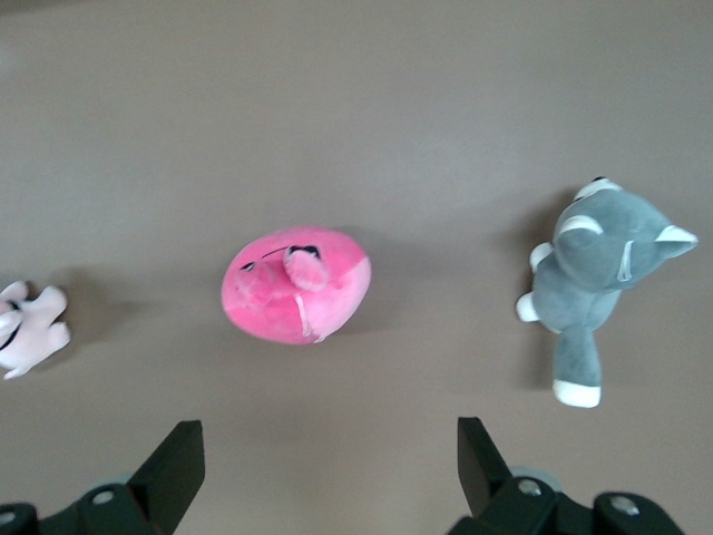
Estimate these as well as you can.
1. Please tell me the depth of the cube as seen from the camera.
not in the image
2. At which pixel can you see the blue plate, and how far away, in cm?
no blue plate in this image
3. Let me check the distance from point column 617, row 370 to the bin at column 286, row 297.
not visible
4. Find the grey-and-white husky plush and give the pixel.
column 597, row 285
5. How much further away from here is point column 484, row 129 than point column 595, row 245?
approx. 13.2 centimetres
6. What distance is point column 403, row 265 from the camera at?
approx. 62.0 centimetres
